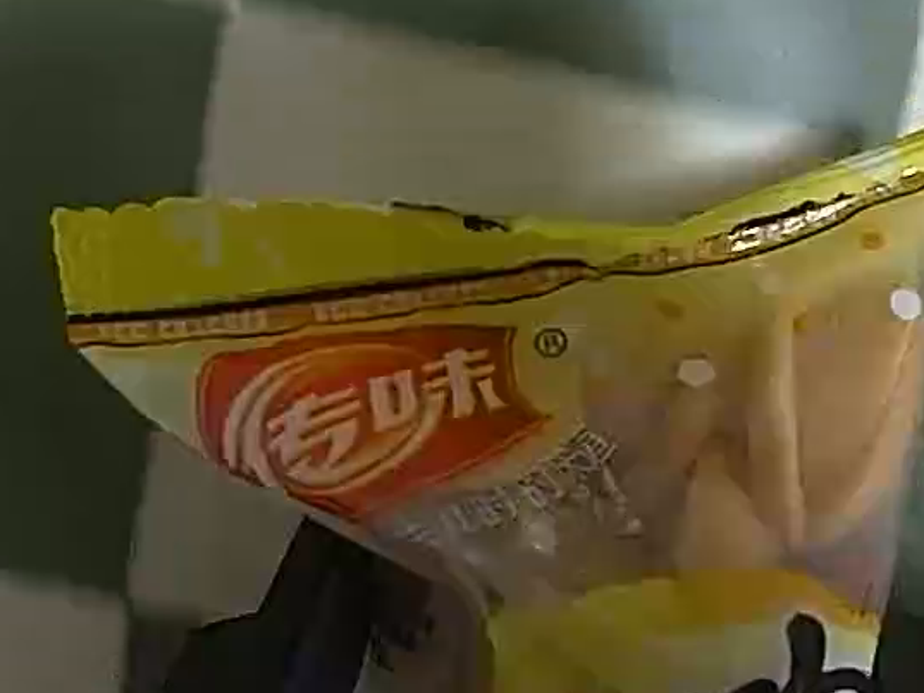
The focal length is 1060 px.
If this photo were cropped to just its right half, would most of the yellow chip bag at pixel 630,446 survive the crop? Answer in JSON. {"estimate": "yes"}
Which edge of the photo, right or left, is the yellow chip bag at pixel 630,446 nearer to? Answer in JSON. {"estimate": "right"}
